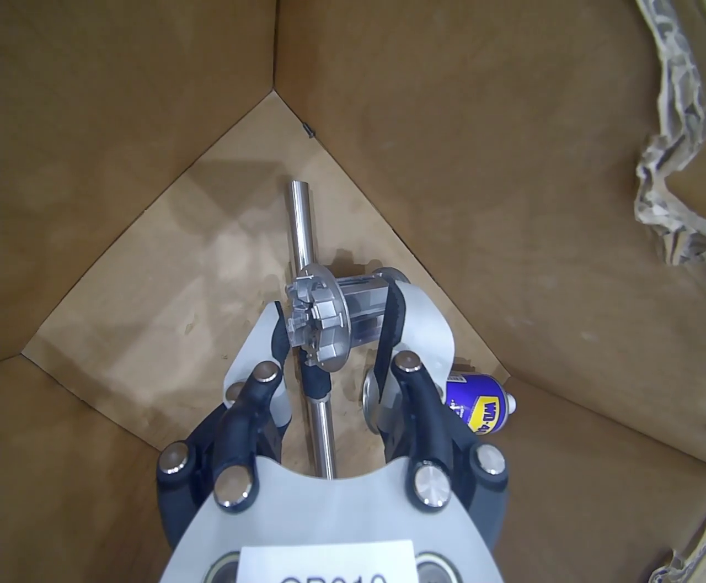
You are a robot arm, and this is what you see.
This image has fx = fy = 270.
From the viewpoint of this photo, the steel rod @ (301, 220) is 15.9 cm away.
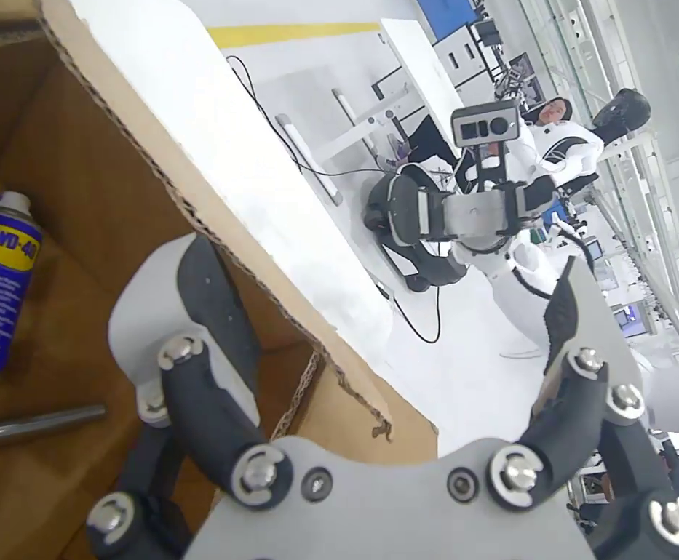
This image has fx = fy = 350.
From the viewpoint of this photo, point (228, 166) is 44.5 cm away.
